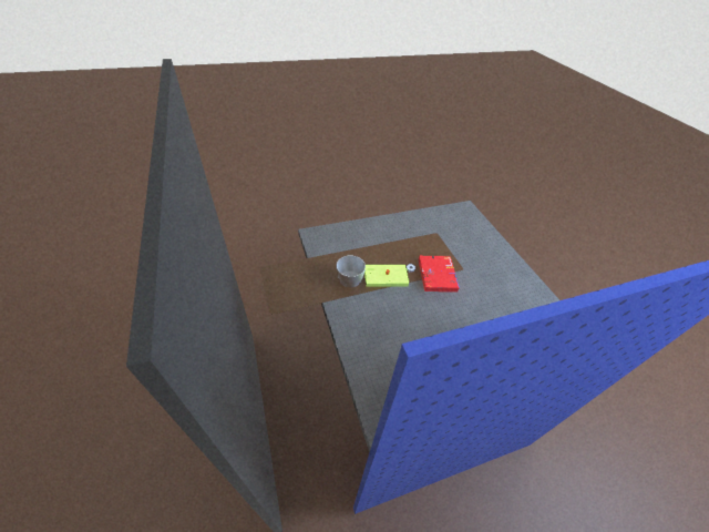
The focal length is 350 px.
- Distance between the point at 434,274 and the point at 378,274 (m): 0.193
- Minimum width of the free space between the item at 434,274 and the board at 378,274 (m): 0.053
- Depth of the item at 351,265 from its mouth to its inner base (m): 0.063
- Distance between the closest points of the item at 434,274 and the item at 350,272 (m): 0.205
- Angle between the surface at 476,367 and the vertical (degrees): 0
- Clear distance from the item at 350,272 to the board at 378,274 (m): 0.012
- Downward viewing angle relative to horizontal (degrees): 47
